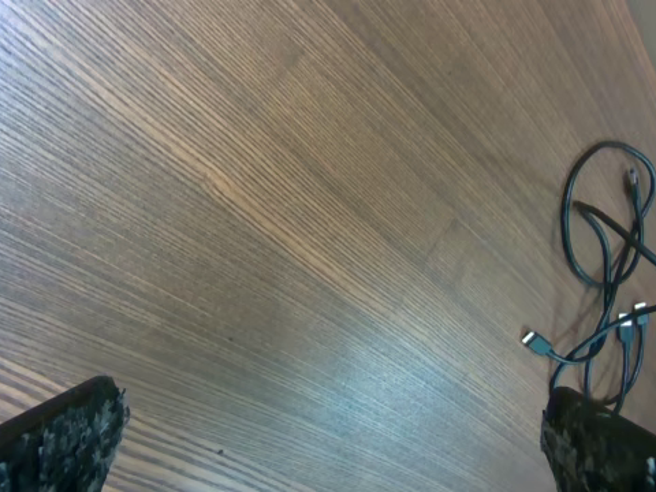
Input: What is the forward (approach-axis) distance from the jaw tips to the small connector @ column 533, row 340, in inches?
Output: about 10.2 in
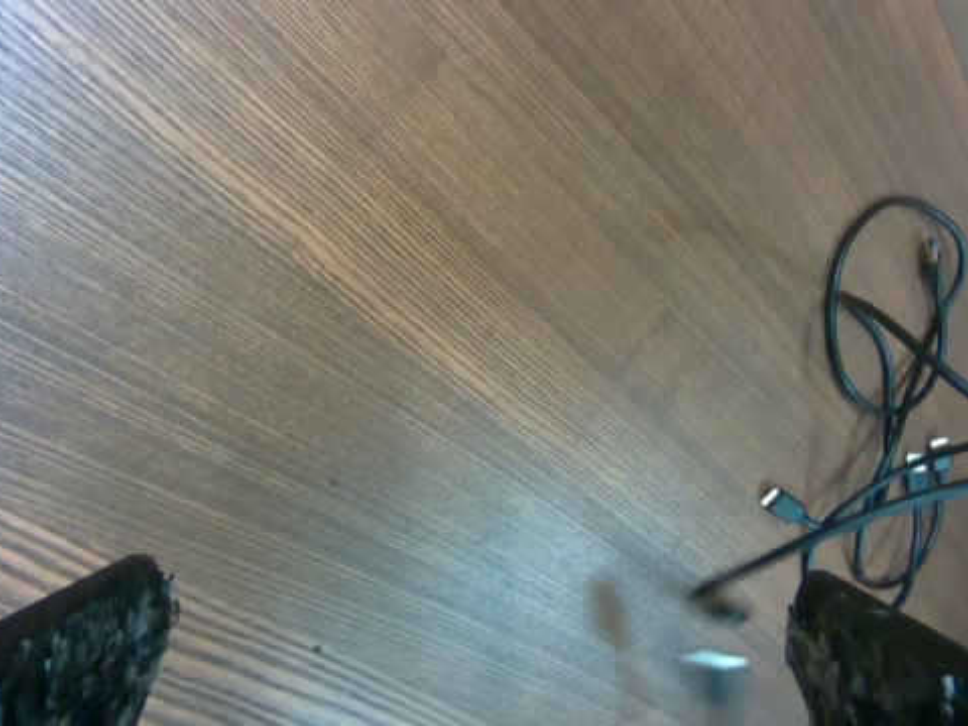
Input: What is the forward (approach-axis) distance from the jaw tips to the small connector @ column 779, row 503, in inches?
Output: about 10.2 in
